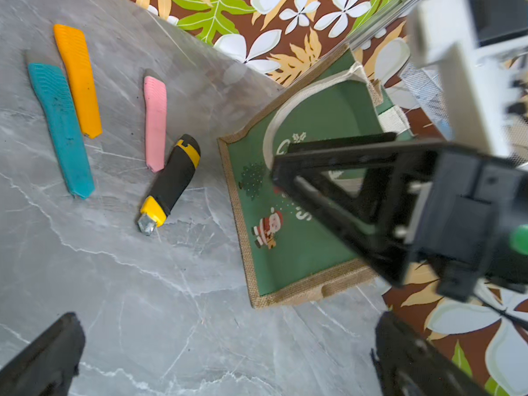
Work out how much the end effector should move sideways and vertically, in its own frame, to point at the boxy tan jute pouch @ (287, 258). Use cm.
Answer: 7.6 centimeters to the right and 18.3 centimeters down.
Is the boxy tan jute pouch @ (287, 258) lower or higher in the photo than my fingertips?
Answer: Higher.
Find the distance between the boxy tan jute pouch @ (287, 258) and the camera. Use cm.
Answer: 37.5 centimeters.
